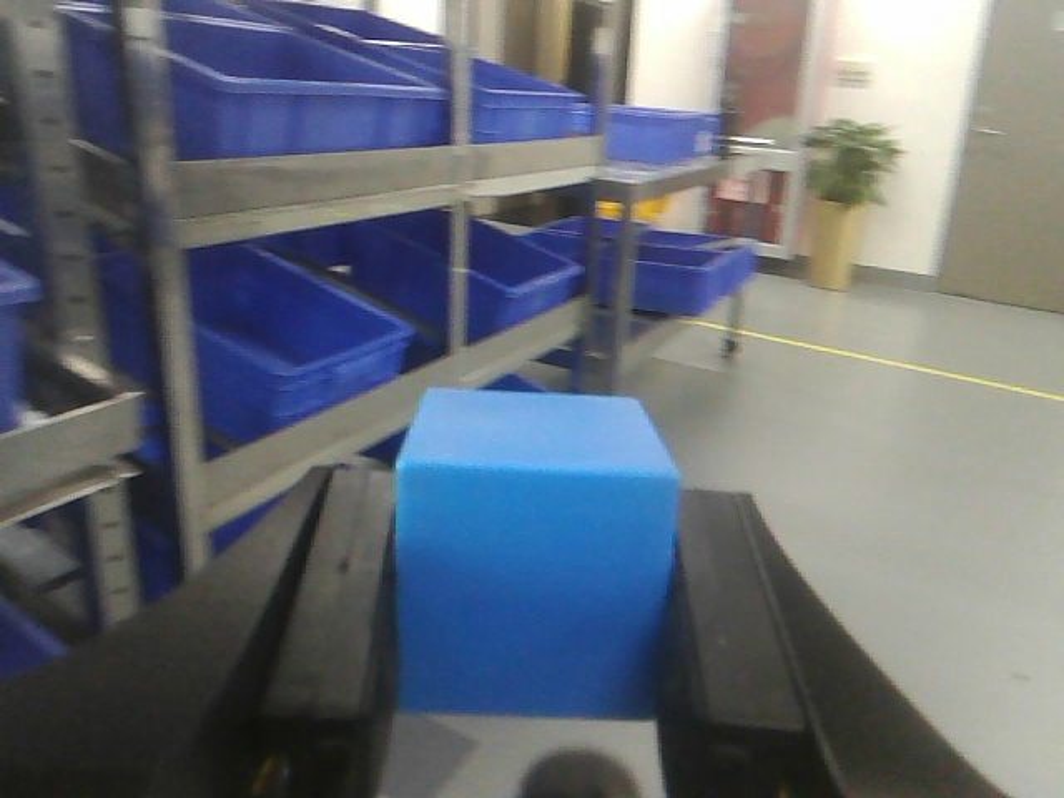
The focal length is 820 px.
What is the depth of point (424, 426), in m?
0.11
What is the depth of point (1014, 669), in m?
1.74
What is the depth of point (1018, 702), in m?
1.65
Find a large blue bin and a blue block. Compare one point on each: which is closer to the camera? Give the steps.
Large blue bin: at (260, 90), depth ≈ 112.7 cm
Blue block: at (537, 499), depth ≈ 9.6 cm
Comparison: 9.6 < 112.7
Answer: blue block
